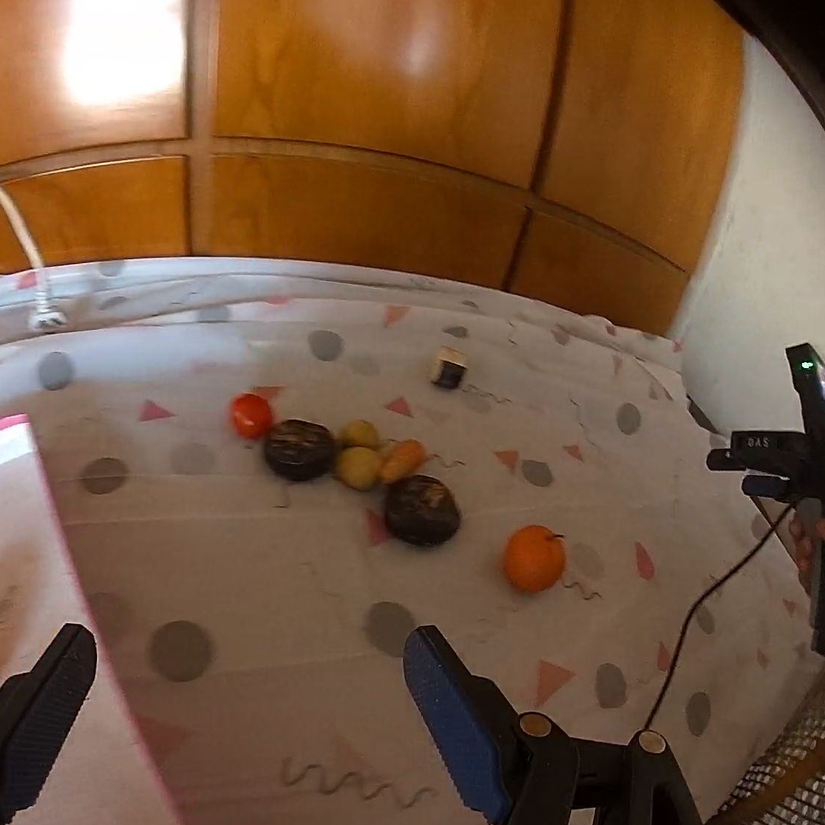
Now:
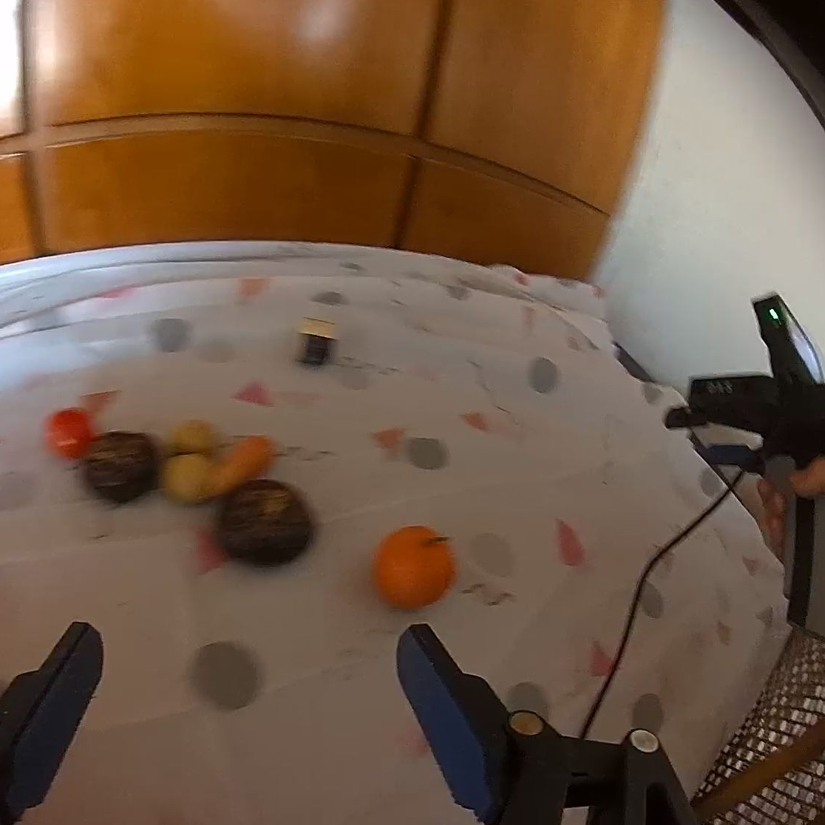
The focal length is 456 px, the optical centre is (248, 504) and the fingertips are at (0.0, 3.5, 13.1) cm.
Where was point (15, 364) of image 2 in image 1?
[183, 349]
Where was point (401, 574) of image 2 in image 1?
[526, 562]
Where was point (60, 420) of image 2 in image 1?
[243, 402]
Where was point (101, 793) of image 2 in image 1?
[281, 724]
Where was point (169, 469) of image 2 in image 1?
[344, 457]
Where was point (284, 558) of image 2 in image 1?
[436, 541]
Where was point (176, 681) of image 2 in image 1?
[352, 631]
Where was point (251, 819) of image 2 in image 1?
[411, 751]
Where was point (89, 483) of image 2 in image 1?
[268, 461]
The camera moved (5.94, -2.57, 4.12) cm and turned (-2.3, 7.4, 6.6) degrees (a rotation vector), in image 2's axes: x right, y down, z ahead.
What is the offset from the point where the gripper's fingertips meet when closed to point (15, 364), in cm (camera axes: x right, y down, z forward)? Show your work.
Match in image 1: (183, 349)
Lens distortion: too large to triangulate
Depth by eye ~ 28.7 cm
Right of the camera ~ -16.9 cm
Down from the camera ~ -10.1 cm
From the fingertips = (right, down, depth) - fingertips = (-16.9, -10.1, 28.7) - (0.0, 3.5, 13.1) = (-16.9, -13.6, 15.6) cm
Would closing now pinch that exact spot? no
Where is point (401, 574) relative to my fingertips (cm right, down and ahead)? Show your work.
Match in image 1: (526, 562)
Lens distortion: large, but it mostly cancels out here
Corrected for the turn = (526, 562) rotated by (2.3, -7.4, -6.6) degrees = (454, 513)
Disparity in y = 513 - 574 = -61 px
Pixels from centre = 513 - 504 = 9 px
Depth = (focal length * move down - pixels from centre * move ahead) / disparity = (456 * (-2.57) - 9 * 4.12) / (-61) = (-1171.92 - 37.08) / (-61) = -1209 / (-61) = 19.8 cm
Right of the camera ~ 7.0 cm
Down from the camera ~ 3.2 cm
From the fingertips = (right, down, depth) - fingertips = (7.0, 3.2, 19.8) - (0.0, 3.5, 13.1) = (7.0, -0.3, 6.7) cm
Would closing now pinch that exact spot? no
